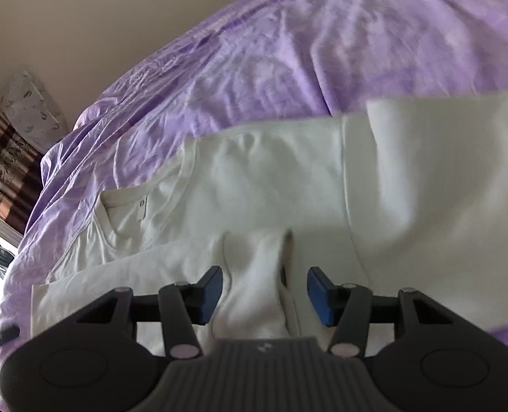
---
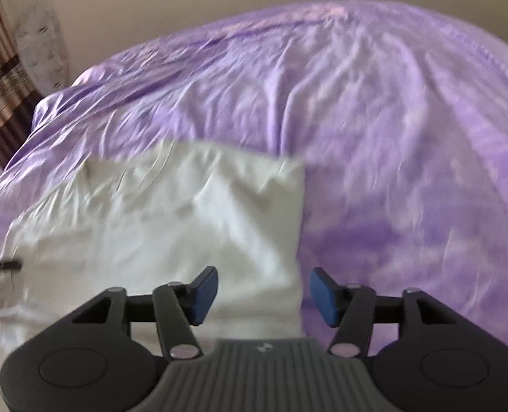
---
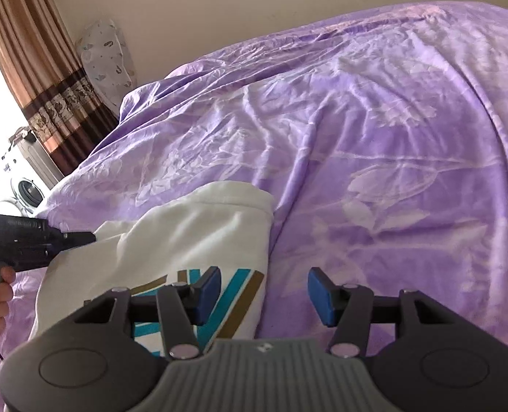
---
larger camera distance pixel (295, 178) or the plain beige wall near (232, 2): plain beige wall near (232, 2)
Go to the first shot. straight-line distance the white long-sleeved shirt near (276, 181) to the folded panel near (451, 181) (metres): 0.141
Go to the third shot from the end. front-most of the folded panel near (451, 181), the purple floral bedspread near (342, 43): folded panel
